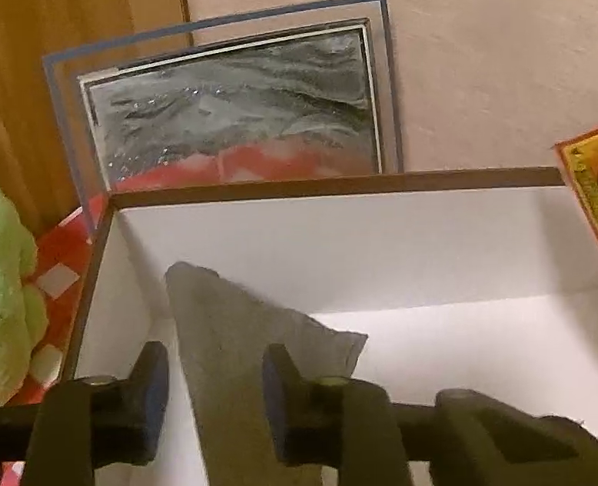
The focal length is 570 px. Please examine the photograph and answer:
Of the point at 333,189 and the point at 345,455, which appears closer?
the point at 345,455

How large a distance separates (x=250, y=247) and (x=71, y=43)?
21.4 centimetres

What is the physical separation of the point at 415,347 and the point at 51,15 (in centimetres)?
33.7

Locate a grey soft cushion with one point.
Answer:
(234, 343)

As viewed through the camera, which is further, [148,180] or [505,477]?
[148,180]

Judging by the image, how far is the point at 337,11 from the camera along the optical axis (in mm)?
333

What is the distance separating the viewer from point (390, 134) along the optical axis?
37.6cm

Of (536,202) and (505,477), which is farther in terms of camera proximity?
(536,202)

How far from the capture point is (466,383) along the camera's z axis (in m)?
0.335

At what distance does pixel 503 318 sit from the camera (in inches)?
14.30

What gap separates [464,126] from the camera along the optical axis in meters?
0.391

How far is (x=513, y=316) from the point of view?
1.195ft

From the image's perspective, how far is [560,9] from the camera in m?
0.295

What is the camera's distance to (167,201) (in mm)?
298

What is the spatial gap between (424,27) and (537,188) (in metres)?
0.137

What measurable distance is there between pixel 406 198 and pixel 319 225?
0.163 feet

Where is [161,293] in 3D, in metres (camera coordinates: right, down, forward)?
(-0.083, 0.031, 0.344)

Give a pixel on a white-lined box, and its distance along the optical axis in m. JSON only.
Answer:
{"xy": [465, 220], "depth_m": 0.316}

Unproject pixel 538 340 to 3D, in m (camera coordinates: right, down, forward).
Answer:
(0.159, 0.064, 0.352)
